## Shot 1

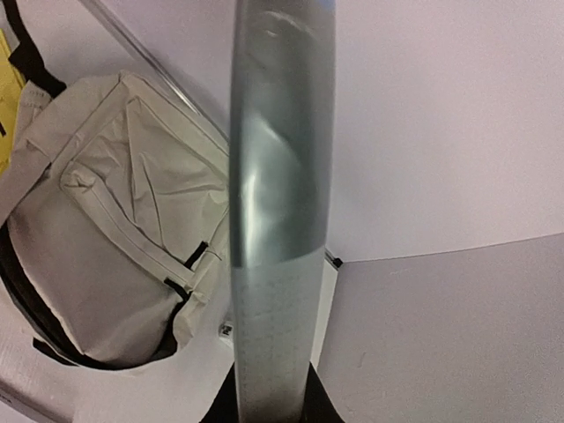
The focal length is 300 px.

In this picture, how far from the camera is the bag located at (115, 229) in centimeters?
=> 36
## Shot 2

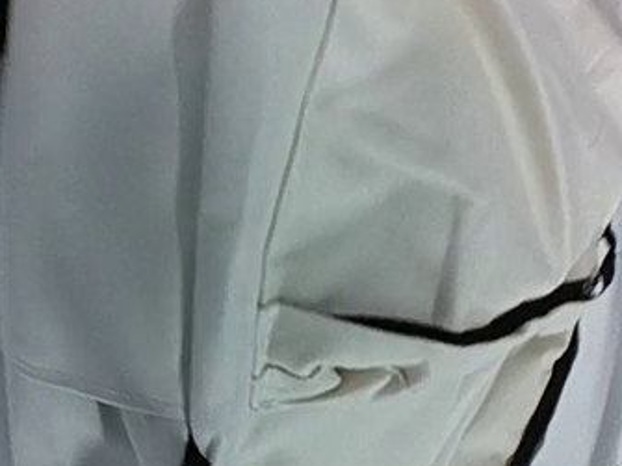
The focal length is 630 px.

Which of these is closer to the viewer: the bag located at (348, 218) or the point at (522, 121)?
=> bag located at (348, 218)
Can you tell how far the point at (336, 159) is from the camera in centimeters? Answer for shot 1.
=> 60
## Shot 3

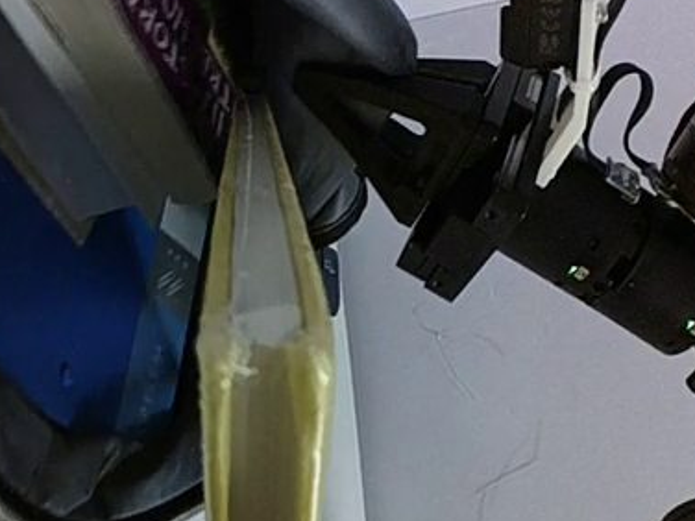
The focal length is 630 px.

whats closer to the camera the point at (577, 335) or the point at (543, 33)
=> point at (543, 33)
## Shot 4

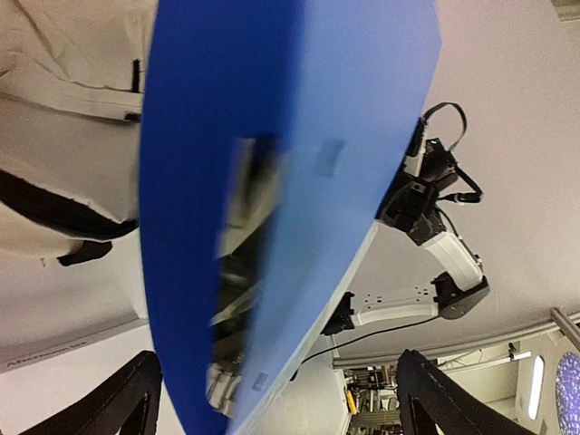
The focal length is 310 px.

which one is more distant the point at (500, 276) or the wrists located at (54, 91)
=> point at (500, 276)
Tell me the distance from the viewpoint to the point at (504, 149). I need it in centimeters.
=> 65
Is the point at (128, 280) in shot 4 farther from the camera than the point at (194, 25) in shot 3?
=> yes
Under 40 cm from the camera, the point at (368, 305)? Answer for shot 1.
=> no
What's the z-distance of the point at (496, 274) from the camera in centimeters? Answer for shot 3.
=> 79
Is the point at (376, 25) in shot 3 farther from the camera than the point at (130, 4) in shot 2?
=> yes
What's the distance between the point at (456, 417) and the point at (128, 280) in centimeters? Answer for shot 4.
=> 38
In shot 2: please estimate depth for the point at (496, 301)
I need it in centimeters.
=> 22
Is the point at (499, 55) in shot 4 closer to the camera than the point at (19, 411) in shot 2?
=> no
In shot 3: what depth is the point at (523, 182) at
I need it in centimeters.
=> 21
